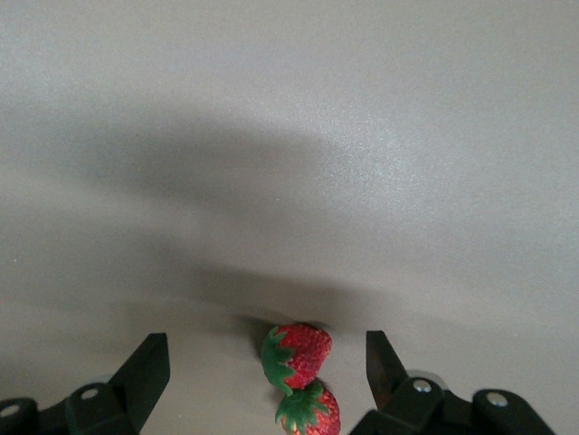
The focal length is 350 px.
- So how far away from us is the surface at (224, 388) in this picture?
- 19.4 cm
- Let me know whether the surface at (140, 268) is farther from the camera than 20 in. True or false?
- False
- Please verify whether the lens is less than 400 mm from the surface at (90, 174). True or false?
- True
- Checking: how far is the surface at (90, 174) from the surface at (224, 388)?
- 13.4 cm
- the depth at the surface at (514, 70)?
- 17.2 cm
